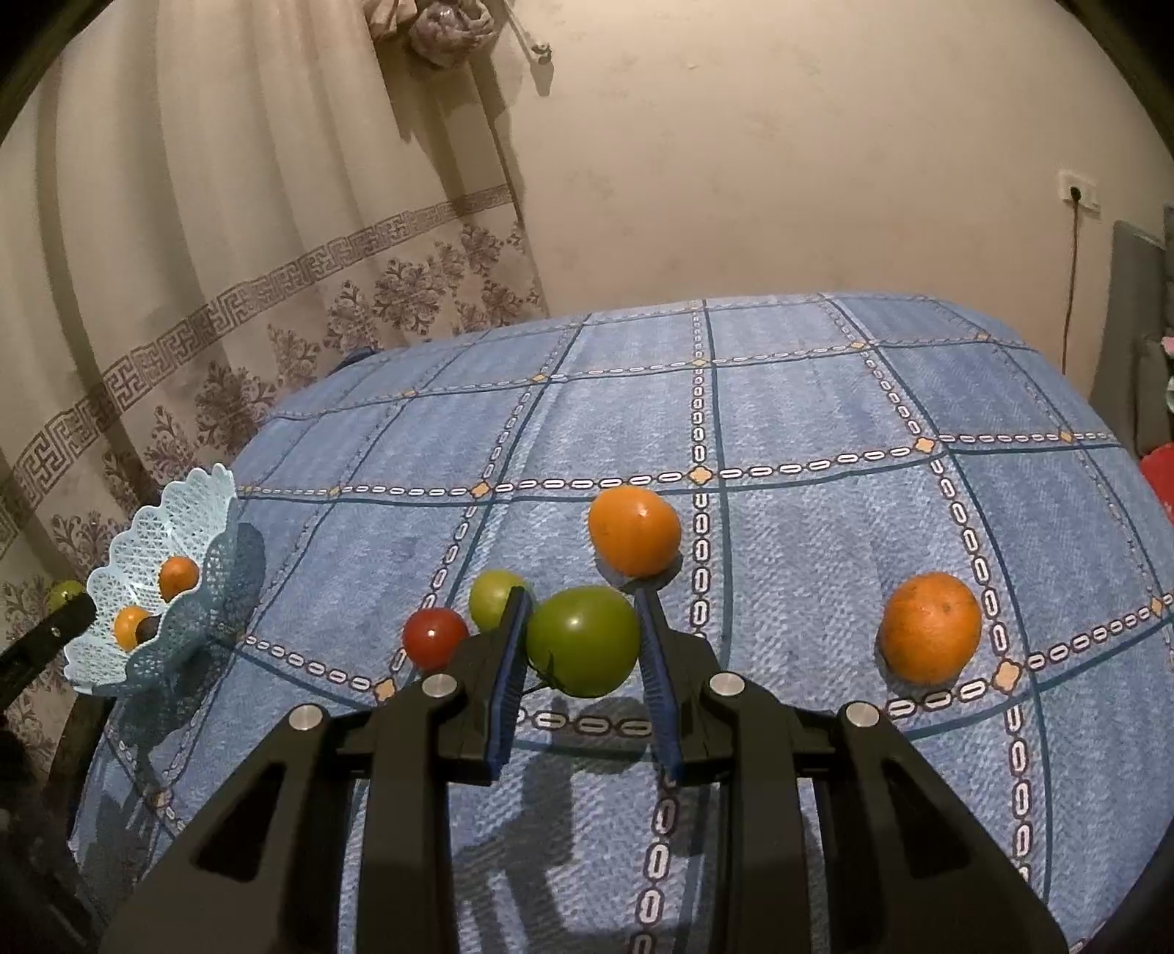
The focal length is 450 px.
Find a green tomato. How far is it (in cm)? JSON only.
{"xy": [585, 634], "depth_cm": 10.3}
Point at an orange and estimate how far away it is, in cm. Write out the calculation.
Pixel: (633, 528)
Edges: (589, 531), (680, 531)
Span in pixels = 680 − 589 = 91 px
True span ≈ 3.8 cm
Distance = focal length × true span / span in pixels = 450 × 3.8 / 91 = 18.8 cm
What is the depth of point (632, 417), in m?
0.284
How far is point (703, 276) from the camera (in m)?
0.963
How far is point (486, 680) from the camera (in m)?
0.079
